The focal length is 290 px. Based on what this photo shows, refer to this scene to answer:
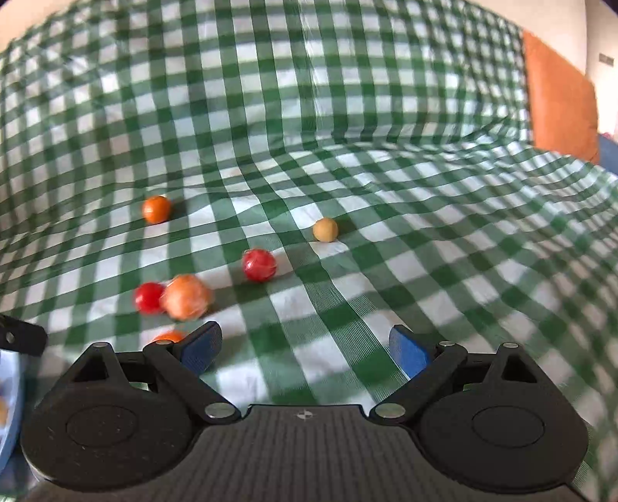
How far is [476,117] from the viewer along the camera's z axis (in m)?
0.54

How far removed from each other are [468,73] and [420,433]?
0.73 metres

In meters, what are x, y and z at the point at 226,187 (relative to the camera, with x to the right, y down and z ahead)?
(-0.117, -0.106, 0.404)

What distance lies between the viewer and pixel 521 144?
56.6 centimetres

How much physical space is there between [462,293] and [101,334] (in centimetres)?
33.7

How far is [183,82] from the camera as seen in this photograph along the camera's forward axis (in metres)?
0.38

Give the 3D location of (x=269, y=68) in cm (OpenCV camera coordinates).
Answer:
(-6.3, -32.1, 40.8)

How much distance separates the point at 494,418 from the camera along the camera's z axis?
0.05 meters

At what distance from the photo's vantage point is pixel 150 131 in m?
0.40

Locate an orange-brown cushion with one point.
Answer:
(560, 104)

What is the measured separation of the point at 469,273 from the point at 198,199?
1.128ft

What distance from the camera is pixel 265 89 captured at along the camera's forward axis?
0.42m

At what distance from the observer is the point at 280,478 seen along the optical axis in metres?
0.04

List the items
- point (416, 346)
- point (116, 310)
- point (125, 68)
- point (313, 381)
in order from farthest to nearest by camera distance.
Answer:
point (125, 68) → point (116, 310) → point (313, 381) → point (416, 346)

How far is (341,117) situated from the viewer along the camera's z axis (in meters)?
0.47

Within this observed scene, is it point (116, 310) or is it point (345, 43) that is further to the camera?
point (345, 43)

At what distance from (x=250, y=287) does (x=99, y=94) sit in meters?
0.43

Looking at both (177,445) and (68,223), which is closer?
(177,445)
